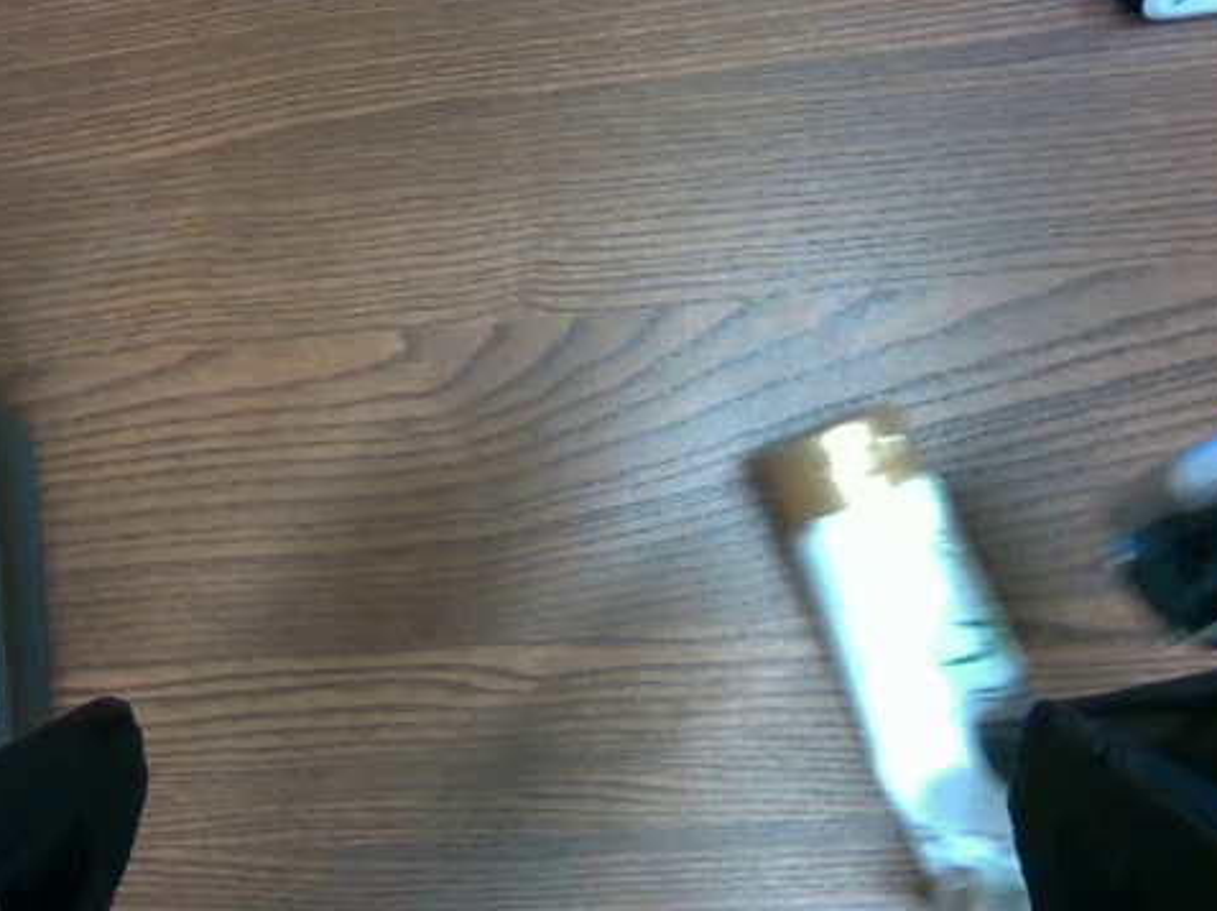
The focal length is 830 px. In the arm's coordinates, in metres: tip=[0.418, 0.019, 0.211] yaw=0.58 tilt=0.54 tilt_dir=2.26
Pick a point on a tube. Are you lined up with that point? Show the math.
Tube: pixel (924, 646)
Going straight down, the gripper lands at: (596, 593)
Error right in the image ≈ 0.108 m
Error up in the image ≈ -0.014 m
Image right, in the arm's axes = (cos(yaw), sin(yaw)) = (cos(0.58), sin(0.58)) = (0.836, 0.548)
Image up, in the arm's axes = (-sin(yaw), cos(yaw)) = (-0.548, 0.836)
Move = error right × image right + error up × image up = 0.108 × (0.836, 0.548) + (-0.014) × (-0.548, 0.836) = (0.098, 0.047) m
Goal = tip + move = (0.418, 0.019) + (0.098, 0.047) = (0.516, 0.066) m
Distance to move = √(0.098² + 0.047²) = 0.109 m
Lined up (within 0.02 m)? 0.109 ≥ 0.02, so no
